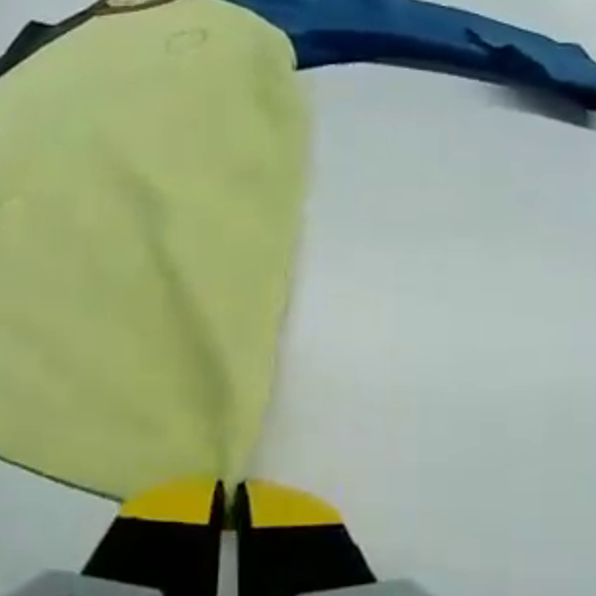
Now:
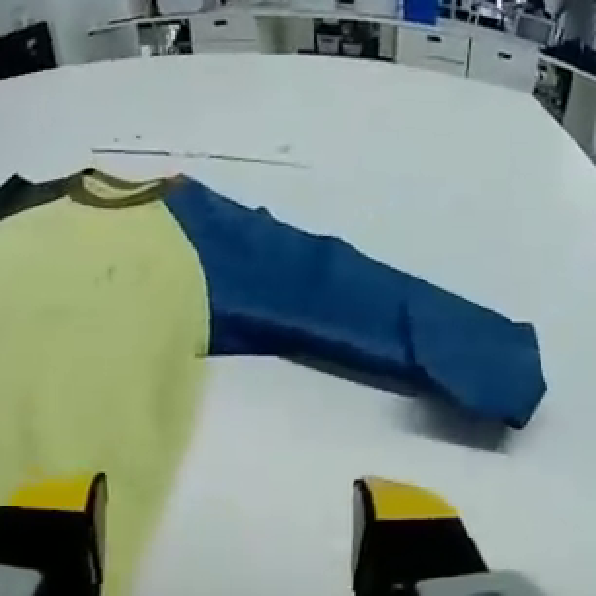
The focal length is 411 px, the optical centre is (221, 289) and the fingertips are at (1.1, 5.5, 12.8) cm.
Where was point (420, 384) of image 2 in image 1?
[506, 70]
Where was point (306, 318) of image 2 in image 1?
[383, 30]
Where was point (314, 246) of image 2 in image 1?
out of view
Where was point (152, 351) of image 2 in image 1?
[242, 81]
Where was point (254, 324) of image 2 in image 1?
[336, 36]
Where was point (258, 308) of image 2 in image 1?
[336, 26]
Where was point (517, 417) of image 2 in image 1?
out of view
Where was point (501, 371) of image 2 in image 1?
[569, 61]
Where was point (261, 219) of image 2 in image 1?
out of view
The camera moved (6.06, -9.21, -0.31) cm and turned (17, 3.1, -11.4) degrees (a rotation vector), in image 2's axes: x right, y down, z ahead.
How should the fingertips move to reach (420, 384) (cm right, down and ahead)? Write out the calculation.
In image 1: (506, 70)
Lens distortion: too large to triangulate
Estimated depth ~ 20.9 cm
Right of the camera ~ 11.3 cm
Down from the camera ~ 5.4 cm
From the fingertips = (right, down, depth) - fingertips = (11.3, 5.4, 20.9) - (1.1, 5.5, 12.8) = (10.2, -0.1, 8.1) cm
Between the fingers? no
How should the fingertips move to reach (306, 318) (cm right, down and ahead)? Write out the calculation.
In image 1: (383, 30)
Lens distortion: too large to triangulate
Estimated depth ~ 25.3 cm
Right of the camera = (x - centre x) * depth / focal length = (306 - 221) * 25.3 / 411 = 5.2 cm
Down from the camera = (y - centre y) * depth / focal length = (318 - 289) * 25.3 / 411 = 1.8 cm
From the fingertips = (right, down, depth) - fingertips = (5.2, 1.8, 25.3) - (1.1, 5.5, 12.8) = (4.1, -3.7, 12.5) cm
Between the fingers? no
